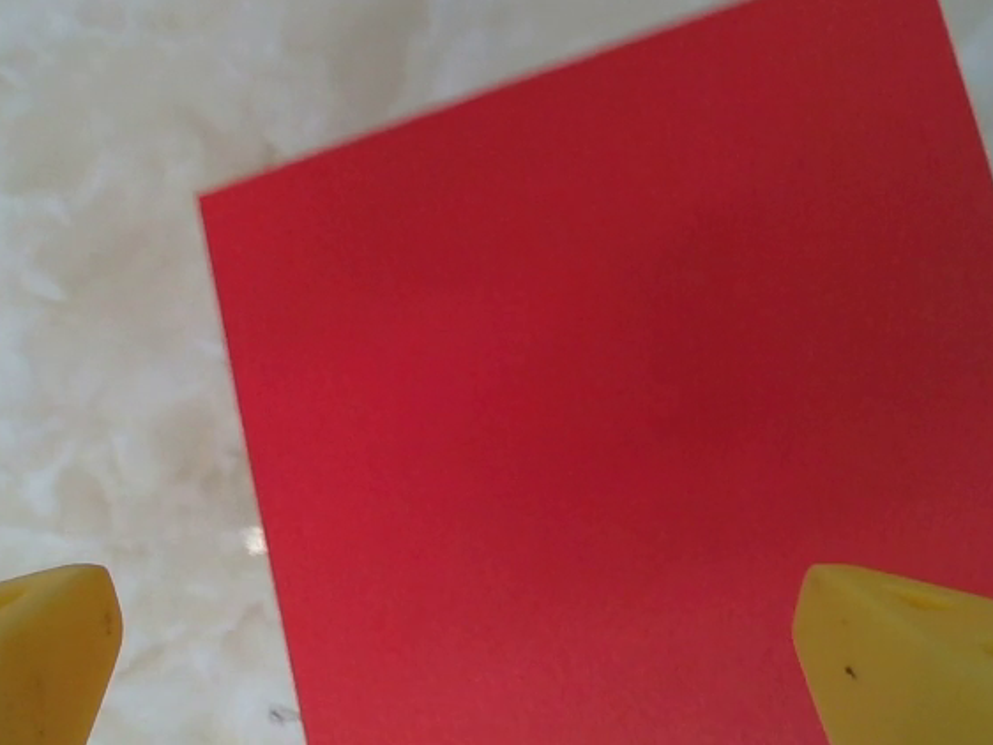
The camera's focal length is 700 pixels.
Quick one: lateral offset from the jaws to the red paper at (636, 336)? 42 mm to the right
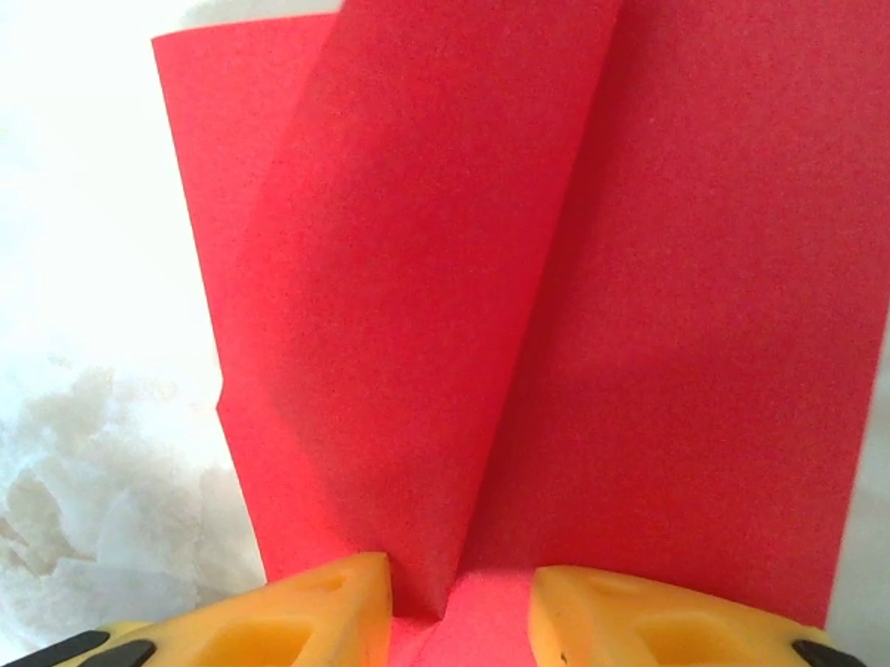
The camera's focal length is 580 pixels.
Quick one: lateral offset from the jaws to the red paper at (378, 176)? 13 mm to the left
